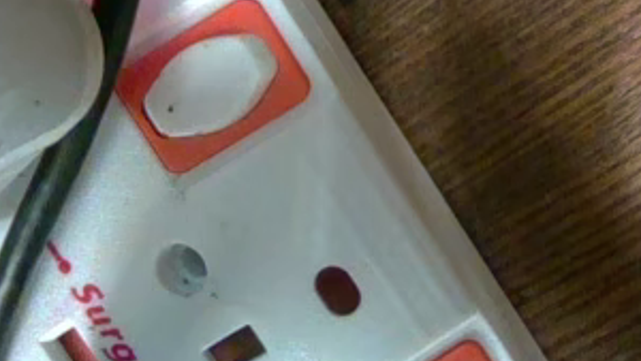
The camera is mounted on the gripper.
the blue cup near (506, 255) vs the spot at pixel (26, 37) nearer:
No blue cup visible
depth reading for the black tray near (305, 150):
No black tray in view
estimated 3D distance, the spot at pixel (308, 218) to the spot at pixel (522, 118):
38 millimeters
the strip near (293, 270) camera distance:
93 millimeters
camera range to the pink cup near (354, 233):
Not found
